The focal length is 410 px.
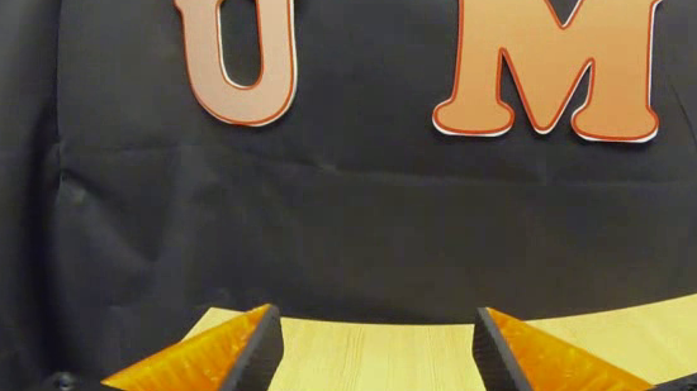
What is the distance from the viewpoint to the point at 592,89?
0.50m

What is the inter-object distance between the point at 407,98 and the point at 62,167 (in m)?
0.72

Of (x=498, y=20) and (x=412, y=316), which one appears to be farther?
(x=412, y=316)

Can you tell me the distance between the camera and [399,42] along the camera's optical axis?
0.55 meters

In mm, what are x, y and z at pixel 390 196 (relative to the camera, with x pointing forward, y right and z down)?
(628, 66, 3)

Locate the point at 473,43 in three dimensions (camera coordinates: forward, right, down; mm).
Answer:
(515, 176, -242)

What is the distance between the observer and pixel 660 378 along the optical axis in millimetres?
448

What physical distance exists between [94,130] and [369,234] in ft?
1.92

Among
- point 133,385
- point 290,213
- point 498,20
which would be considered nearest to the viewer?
point 133,385

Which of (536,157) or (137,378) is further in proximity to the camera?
(536,157)

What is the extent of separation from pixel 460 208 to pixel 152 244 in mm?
597

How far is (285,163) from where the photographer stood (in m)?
0.65

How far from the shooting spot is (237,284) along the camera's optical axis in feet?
2.49

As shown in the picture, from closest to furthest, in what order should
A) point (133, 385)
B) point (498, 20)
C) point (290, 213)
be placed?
point (133, 385) → point (498, 20) → point (290, 213)

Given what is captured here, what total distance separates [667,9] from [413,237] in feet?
1.97

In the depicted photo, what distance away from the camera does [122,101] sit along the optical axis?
0.68 meters

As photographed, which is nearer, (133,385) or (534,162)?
(133,385)

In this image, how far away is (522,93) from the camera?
526 mm

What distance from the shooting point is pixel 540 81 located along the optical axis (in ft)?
1.68

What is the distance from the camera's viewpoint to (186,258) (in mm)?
764

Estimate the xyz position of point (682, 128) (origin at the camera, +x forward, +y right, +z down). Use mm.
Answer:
(488, 542, -103)

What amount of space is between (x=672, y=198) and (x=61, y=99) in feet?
3.90

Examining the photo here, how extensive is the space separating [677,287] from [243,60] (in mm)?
949
